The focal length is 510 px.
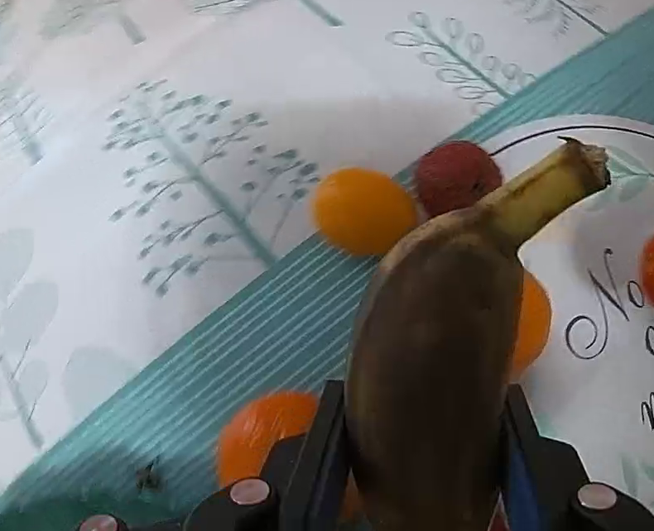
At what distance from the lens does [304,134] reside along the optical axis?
21.6 centimetres

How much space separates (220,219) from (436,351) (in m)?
0.138

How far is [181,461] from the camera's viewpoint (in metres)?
0.174

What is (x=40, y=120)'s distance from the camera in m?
0.245

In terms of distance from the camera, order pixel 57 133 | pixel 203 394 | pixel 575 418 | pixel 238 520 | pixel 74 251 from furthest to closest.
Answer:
pixel 57 133 > pixel 74 251 > pixel 203 394 > pixel 575 418 > pixel 238 520

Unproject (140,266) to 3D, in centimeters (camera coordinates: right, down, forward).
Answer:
(-7.9, 0.0, 20.4)

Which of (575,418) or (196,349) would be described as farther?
(196,349)

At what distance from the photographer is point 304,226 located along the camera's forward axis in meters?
0.201

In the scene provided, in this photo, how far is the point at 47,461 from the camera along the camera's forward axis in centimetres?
17.9

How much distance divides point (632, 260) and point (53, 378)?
0.805ft

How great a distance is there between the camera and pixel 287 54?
235 mm

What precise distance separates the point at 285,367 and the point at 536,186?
0.120 meters

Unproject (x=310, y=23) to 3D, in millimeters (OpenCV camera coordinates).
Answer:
(-12, -124, 242)

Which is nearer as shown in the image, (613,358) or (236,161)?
(613,358)

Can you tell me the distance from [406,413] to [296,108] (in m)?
0.166

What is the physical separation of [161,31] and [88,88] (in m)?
0.051

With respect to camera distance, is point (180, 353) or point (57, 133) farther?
point (57, 133)

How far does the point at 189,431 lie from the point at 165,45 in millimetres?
196

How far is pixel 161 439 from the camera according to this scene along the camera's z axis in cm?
17.7

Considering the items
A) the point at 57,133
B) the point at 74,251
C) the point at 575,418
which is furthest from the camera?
the point at 57,133

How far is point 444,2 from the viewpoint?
0.783ft

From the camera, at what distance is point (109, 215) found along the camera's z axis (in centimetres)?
21.5

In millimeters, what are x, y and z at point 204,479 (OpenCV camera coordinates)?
(-47, 76, 170)
